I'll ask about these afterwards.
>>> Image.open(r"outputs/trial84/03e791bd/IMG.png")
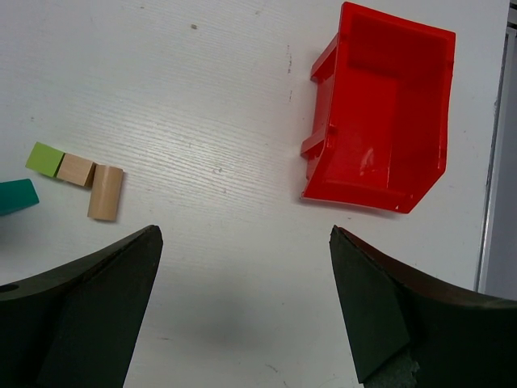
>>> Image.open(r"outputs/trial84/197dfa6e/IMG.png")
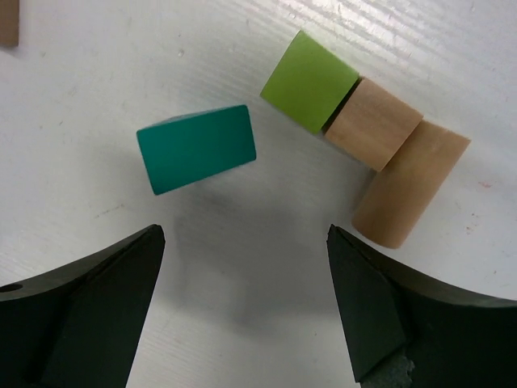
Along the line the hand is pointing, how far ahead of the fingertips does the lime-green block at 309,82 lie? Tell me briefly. 17 millimetres ahead.
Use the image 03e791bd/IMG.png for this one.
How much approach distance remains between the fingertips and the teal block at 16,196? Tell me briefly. 101 millimetres from the fingertips.
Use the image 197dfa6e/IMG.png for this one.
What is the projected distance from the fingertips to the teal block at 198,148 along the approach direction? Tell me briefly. Estimated 17 millimetres.
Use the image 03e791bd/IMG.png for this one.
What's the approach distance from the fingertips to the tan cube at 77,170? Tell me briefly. Estimated 118 millimetres.
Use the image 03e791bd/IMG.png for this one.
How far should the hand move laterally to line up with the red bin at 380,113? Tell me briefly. Roughly 145 millimetres right.
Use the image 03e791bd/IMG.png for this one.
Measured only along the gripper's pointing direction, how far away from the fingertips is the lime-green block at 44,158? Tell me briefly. 123 millimetres along the approach axis.
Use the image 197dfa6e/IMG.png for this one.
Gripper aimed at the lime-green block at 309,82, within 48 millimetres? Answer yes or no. no
